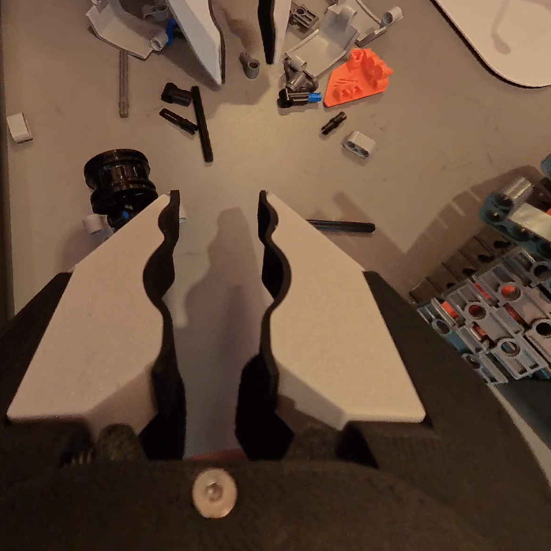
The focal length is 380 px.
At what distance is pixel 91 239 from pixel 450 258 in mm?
178

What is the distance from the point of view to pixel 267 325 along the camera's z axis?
0.269 ft

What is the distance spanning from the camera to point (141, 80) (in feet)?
0.636

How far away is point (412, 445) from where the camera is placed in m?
0.066

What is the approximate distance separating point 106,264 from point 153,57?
168mm

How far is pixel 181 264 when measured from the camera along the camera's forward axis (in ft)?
0.586

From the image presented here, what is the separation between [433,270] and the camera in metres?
0.205

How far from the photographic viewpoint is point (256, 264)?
0.187 meters

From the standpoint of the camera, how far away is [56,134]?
177 mm

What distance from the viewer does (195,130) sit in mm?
190

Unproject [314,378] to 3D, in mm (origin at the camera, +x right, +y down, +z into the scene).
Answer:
(6, 18, 73)

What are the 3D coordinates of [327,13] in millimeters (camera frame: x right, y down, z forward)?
(29, -156, 213)

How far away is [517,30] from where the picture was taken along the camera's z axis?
0.824 ft

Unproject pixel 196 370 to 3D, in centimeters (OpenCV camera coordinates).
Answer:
(-3.7, 4.1, 17.1)
